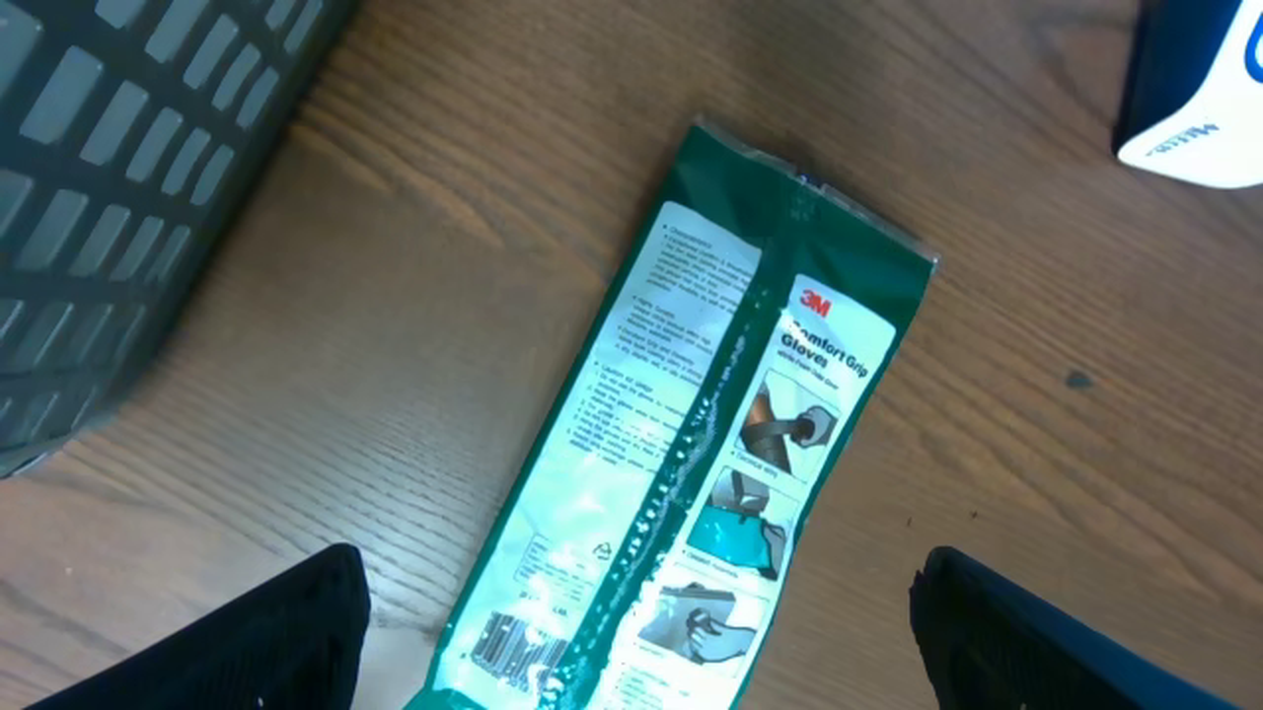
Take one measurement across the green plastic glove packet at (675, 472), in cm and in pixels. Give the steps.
True span ≈ 12.9 cm
Opposite edges: (552, 413), (799, 532)
Span in pixels = √((799 - 552)² + (532 - 413)²) = 274 px
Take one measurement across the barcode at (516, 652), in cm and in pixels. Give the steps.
True span ≈ 3.4 cm
Opposite edges: (482, 635), (551, 670)
Span in pixels = √((551 - 482)² + (670 - 635)²) = 77 px
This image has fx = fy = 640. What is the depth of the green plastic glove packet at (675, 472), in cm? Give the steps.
Depth = focal length · true span / span in pixels = 640 · 12.9 / 274 = 30.1 cm
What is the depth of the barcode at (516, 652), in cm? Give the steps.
Depth = focal length · true span / span in pixels = 640 · 3.4 / 77 = 28.3 cm
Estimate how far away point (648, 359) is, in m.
0.282
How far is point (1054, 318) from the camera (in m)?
0.356
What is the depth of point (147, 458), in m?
0.299
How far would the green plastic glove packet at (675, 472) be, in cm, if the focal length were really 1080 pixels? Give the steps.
Depth = focal length · true span / span in pixels = 1080 · 12.9 / 274 = 50.8 cm
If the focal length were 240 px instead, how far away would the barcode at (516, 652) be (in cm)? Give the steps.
Depth = focal length · true span / span in pixels = 240 · 3.4 / 77 = 10.6 cm
